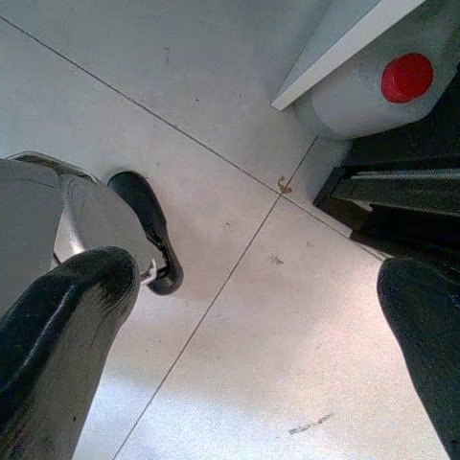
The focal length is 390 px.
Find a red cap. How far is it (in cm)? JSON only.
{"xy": [406, 79], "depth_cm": 38.9}
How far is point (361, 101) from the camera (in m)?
0.43
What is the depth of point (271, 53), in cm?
58.3
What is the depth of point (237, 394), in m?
0.66
